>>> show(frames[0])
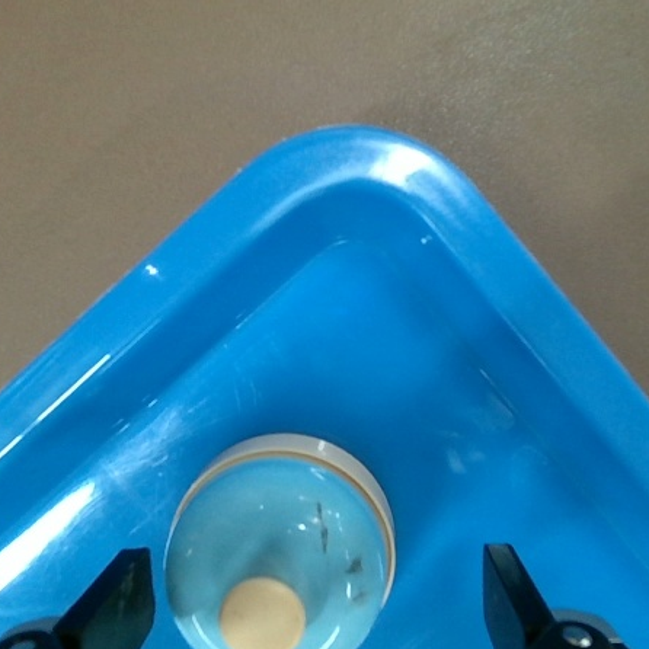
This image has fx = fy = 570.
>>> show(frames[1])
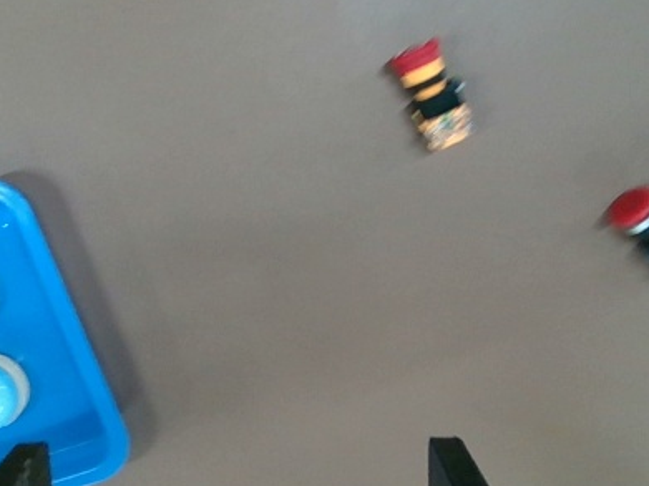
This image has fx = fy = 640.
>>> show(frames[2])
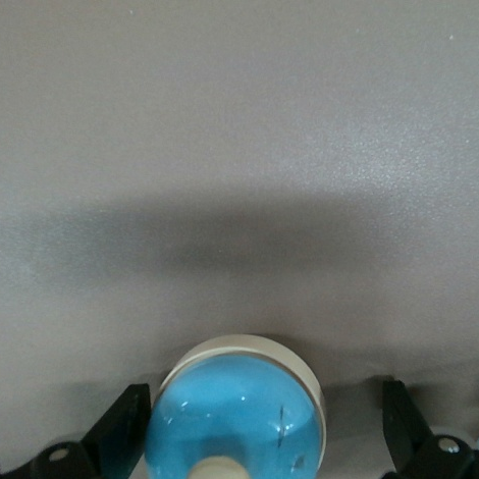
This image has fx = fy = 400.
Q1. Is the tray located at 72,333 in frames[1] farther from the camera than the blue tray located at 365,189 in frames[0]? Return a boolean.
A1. True

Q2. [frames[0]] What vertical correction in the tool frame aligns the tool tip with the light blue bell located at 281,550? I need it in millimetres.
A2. up 17

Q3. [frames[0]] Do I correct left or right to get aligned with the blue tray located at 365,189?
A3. right

